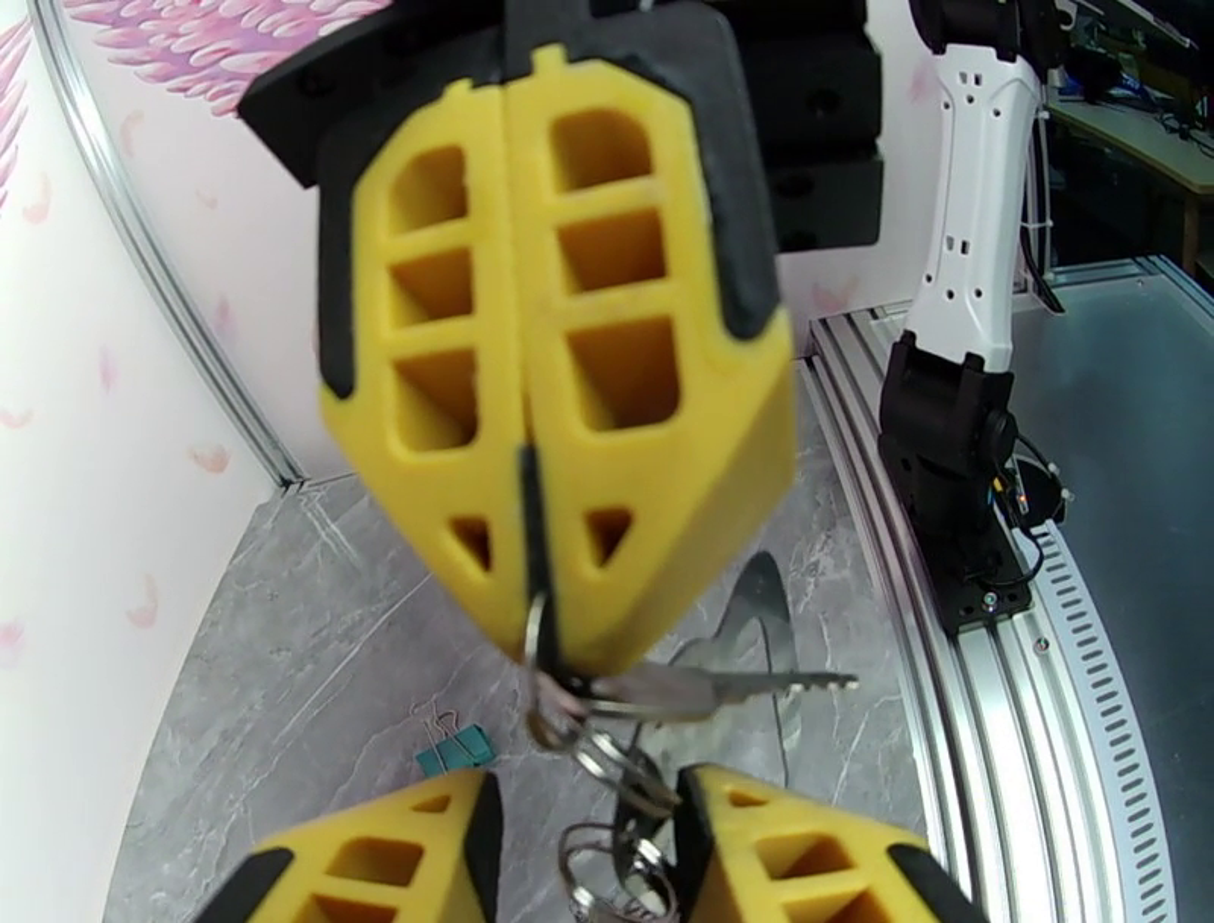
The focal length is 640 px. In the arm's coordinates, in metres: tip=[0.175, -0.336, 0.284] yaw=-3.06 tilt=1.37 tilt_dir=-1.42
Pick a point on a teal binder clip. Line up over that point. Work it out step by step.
Teal binder clip: at (457, 747)
Spot straight below the gripper: (609, 787)
Offset right in the picture ≈ -0.190 m
Offset up in the picture ≈ 0.156 m
Picture right, in the arm's axes = (cos(yaw), sin(yaw)) = (cos(-3.06), sin(-3.06)) = (-0.997, -0.082)
Picture up, in the arm's axes = (-sin(yaw), cos(yaw)) = (0.082, -0.997)
Move = offset right × picture right + offset up × picture up = -0.190 × (-0.997, -0.082) + 0.156 × (0.082, -0.997) = (0.202, -0.140) m
New position = tip + move = (0.175, -0.336) + (0.202, -0.140) = (0.377, -0.476) m
Length of the move = √(0.202² + (-0.140)²) = 0.246 m
Lined up already (within 0.02 m)? 0.246 ≥ 0.02, so no
